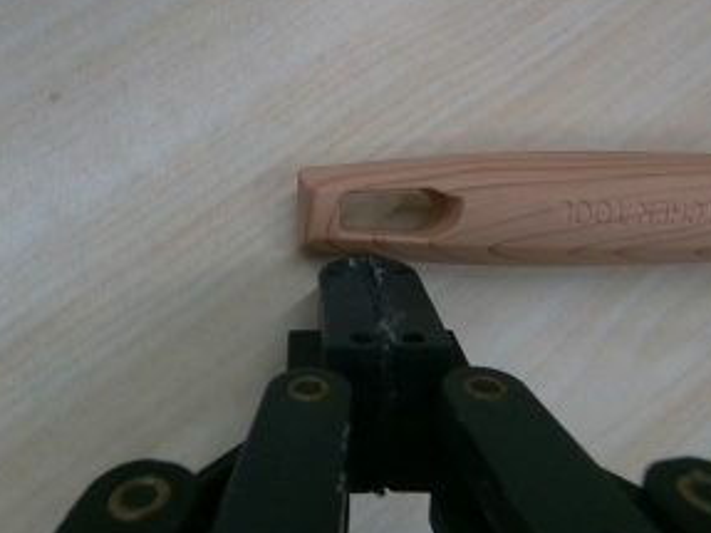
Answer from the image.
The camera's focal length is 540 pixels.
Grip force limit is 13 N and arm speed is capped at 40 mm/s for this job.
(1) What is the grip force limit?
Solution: The grip force limit is 13 N.
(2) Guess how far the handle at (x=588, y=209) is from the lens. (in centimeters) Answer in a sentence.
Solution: The estimated depth of the handle at (x=588, y=209) from the camera is 11.3cm.
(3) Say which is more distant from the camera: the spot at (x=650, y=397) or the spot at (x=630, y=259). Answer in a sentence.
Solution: In this photo, of the spot at (x=650, y=397) and the spot at (x=630, y=259), the more distant one is the spot at (x=650, y=397).
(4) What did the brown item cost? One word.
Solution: Unknown
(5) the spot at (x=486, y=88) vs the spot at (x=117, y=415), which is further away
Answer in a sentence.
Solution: Of the spot at (x=486, y=88) and the spot at (x=117, y=415), the one farther from the camera is the spot at (x=486, y=88).
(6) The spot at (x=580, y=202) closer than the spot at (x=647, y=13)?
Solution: yes
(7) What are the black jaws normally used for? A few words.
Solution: Gripping and picking up objects
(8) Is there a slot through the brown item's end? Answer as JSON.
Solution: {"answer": "yes"}
